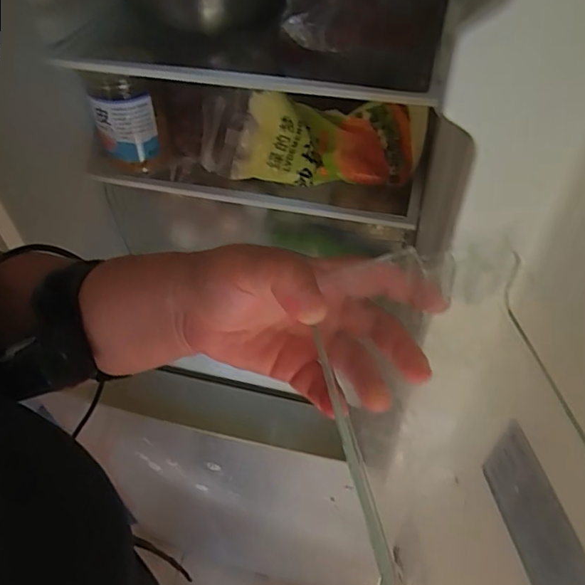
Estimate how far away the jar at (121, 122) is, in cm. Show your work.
Opposite edges: (112, 75), (139, 173)
True span ≈ 11.9 cm
Span in the image = √((139 − 112)² + (173 − 75)²) = 102 px
Focal length ≈ 500 px
Depth = focal length × true span ÷ span in the image = 500 × 11.9 ÷ 102 = 58.3 cm
